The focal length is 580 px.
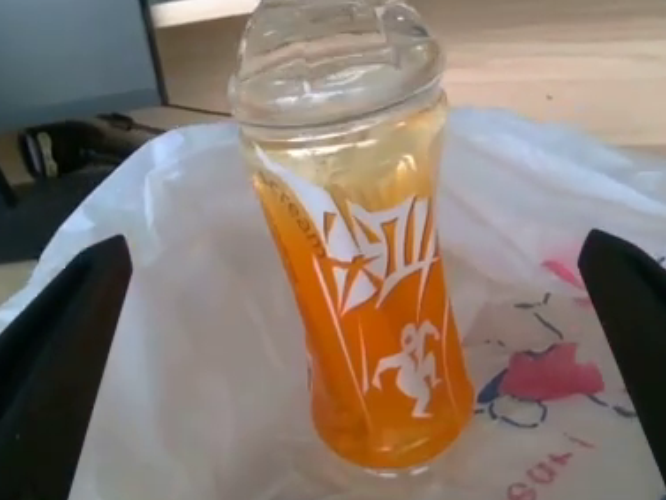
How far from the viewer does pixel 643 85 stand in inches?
17.69

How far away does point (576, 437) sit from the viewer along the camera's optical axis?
0.243 m

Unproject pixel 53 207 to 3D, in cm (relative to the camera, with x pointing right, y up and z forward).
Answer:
(-27.2, 4.1, 55.8)

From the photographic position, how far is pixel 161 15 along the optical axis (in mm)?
531

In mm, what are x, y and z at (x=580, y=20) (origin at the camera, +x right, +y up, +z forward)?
(186, 173, 446)

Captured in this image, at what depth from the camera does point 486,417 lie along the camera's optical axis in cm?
26.6

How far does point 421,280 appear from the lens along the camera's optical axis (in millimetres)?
204

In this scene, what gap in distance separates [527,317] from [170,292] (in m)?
0.187

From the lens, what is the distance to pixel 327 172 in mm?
170

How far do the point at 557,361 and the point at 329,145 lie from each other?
0.186 metres

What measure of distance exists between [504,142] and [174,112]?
48.3 cm

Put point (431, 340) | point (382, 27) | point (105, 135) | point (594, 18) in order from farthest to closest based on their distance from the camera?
point (105, 135) > point (594, 18) > point (431, 340) > point (382, 27)

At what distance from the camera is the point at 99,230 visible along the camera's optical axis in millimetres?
201

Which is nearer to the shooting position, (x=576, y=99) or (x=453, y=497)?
(x=453, y=497)

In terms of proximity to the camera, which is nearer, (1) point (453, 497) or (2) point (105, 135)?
(1) point (453, 497)

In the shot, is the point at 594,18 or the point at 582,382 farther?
the point at 594,18

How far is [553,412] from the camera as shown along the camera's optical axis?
263mm

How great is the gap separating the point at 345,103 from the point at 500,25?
36.5cm

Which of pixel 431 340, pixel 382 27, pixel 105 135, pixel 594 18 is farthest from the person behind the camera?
pixel 105 135

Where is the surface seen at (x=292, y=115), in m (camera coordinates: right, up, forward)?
(-0.011, 0.037, 0.160)

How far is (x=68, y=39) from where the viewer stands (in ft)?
1.663

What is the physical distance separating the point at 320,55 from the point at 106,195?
0.326ft

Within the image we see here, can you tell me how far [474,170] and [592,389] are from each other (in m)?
0.117
